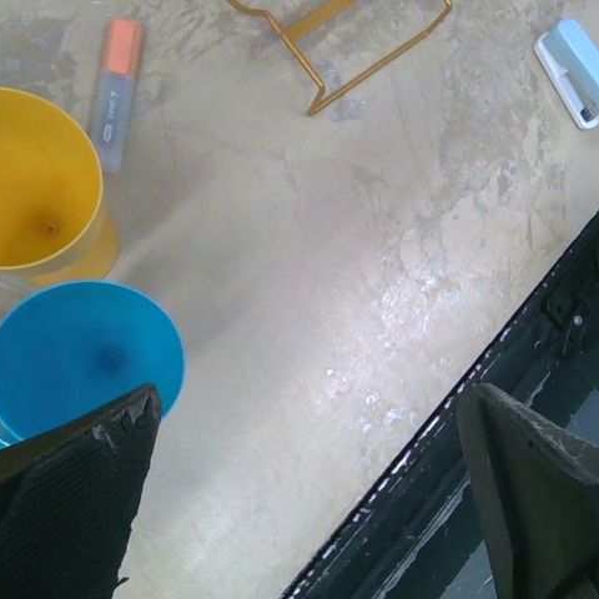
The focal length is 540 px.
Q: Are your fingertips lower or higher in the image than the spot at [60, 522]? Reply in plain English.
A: In the image, the fingertips appear higher than the spot at [60, 522].
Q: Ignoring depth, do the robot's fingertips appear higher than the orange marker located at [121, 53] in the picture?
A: No.
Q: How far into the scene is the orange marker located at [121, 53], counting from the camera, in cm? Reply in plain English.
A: Estimated at 39.6 cm.
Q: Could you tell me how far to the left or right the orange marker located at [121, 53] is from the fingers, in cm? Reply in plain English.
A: About 16.1 cm to the left, I think.
